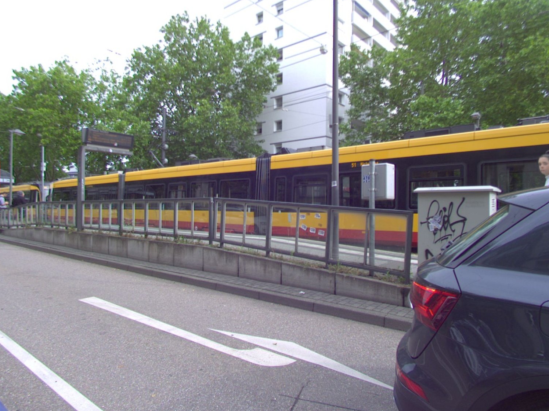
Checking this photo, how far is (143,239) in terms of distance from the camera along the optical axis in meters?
8.70

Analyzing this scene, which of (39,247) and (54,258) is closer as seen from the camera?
(54,258)

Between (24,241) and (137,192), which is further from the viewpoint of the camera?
(137,192)

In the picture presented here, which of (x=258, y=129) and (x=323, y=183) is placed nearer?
(x=323, y=183)

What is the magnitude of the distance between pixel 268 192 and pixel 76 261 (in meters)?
7.05

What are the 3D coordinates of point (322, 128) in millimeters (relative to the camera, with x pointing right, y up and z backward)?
(5215, 8131, -39673)

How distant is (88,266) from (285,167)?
7.31 meters

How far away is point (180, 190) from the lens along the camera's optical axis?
2138 centimetres

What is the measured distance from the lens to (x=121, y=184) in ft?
69.9

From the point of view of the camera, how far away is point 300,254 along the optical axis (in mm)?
5917

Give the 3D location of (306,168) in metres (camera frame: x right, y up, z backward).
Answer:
(1.12, 1.27, -12.84)

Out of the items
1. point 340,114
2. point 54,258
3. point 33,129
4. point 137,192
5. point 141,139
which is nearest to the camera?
point 340,114

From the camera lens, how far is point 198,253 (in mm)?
7252

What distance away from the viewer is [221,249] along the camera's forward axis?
22.4 feet

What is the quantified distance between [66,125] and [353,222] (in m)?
40.7

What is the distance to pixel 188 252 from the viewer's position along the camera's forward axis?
24.7 ft

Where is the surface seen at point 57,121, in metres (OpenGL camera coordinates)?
(-23.13, 8.73, -38.35)

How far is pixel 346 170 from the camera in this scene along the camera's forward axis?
1189 cm

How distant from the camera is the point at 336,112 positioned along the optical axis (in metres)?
5.65

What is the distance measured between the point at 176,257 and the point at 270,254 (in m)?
2.51

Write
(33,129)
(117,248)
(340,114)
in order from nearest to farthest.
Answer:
(340,114) < (117,248) < (33,129)

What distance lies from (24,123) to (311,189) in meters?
41.1

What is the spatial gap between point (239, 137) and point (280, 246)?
112 feet
